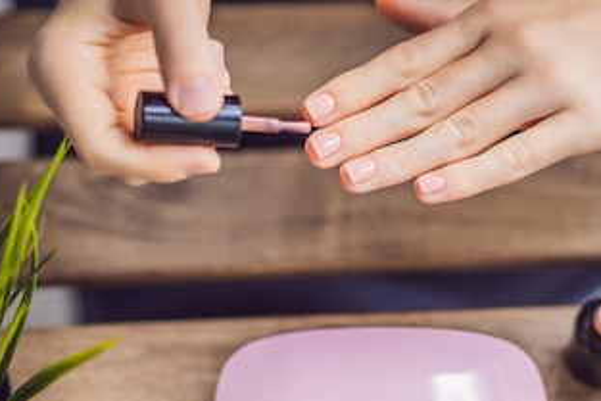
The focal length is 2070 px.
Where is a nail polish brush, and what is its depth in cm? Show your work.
Position in the image: (208, 131)
Opposite edges: (137, 119), (310, 129)
Size in the image = √((310 − 137)² + (129 − 119)²) = 173 px
Physical size ≈ 7.2 cm
Distance = focal length × physical size / size in the image = 2070 × 7.2 / 173 = 86.2 cm
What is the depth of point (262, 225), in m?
0.992
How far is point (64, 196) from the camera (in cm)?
99.4
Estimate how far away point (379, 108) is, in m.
0.944
